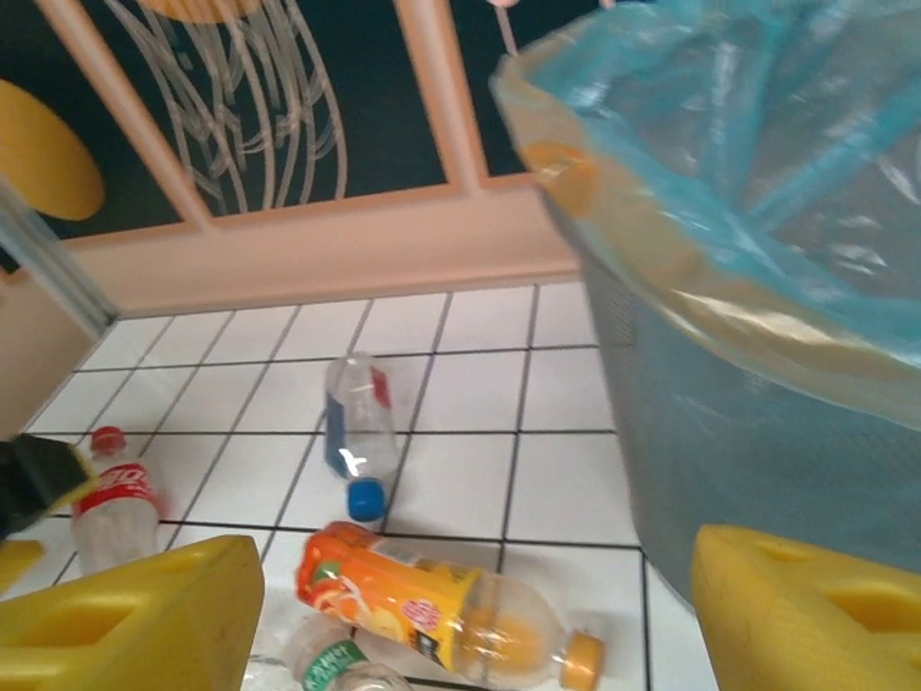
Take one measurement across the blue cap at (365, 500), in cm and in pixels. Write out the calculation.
True size: about 2.9 cm
Edges: (347, 500), (384, 500)
Size in the image = 384 - 347 = 37 px
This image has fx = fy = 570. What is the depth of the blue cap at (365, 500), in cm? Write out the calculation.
Depth = focal length * true size / size in the image = 570 * 2.9 / 37 = 44.7 cm
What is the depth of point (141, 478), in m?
0.506
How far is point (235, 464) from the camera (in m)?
0.547
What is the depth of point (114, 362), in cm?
73.1
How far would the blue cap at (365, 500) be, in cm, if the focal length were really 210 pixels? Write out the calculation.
Depth = focal length * true size / size in the image = 210 * 2.9 / 37 = 16.5 cm
